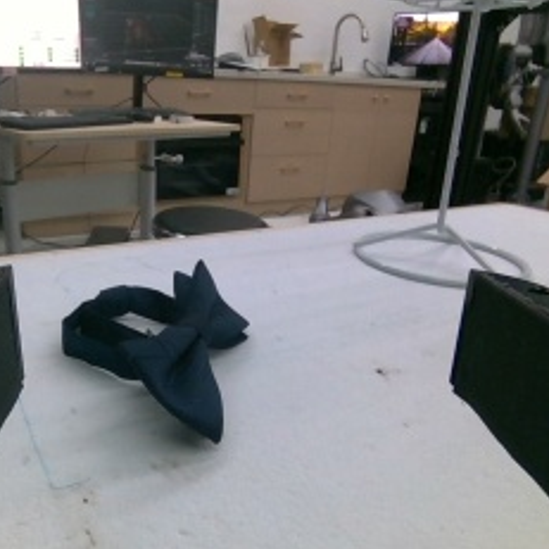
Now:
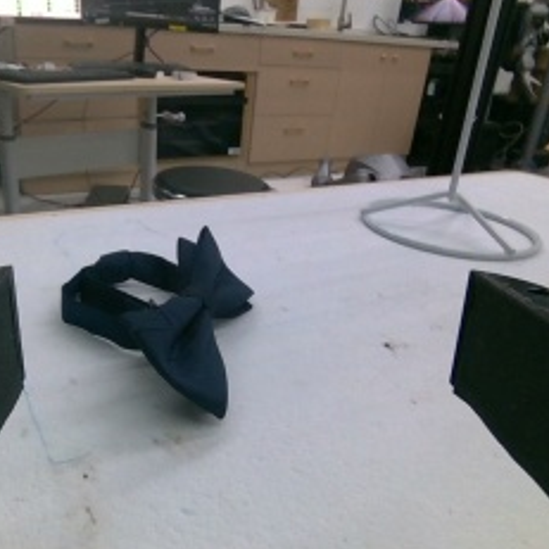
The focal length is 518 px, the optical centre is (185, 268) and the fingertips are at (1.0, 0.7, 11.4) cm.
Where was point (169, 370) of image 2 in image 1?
[166, 396]
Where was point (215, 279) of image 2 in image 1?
[210, 309]
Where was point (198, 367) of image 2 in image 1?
[194, 392]
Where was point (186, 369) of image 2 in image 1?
[182, 395]
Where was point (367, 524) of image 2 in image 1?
[360, 542]
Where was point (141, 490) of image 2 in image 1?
[139, 513]
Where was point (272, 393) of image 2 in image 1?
[267, 418]
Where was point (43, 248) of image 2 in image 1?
[45, 285]
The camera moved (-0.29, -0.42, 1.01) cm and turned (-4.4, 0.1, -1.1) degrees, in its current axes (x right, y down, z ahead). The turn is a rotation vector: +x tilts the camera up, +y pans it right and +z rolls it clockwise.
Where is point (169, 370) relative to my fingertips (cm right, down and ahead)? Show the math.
Match in image 1: (166, 396)
Lens distortion: small
Corrected for the turn = (166, 396) rotated by (4.4, -0.1, 1.1) degrees = (163, 354)
Shift in y = 354 - 370 = -16 px
Pixels from centre = 354 - 268 = 86 px
Depth = (focal length * move down - pixels from centre * move ahead) / shift = (518 * (-0.42) - 86 * 1.01) / (-16) = (-217.56 - 86.86) / (-16) = -304.42 / (-16) = 19.0 cm
Right of the camera = (x - centre x) * depth / focal length = (169 - 185) * 19.0 / 518 = -0.6 cm
Down from the camera = (y - centre y) * depth / focal length = (370 - 268) * 19.0 / 518 = 3.7 cm
From the fingertips = (right, down, depth) - fingertips = (-0.6, 3.7, 19.0) - (1.0, 0.7, 11.4) = (-1.6, 3.0, 7.6) cm
Is that point where the fingertips would close? no
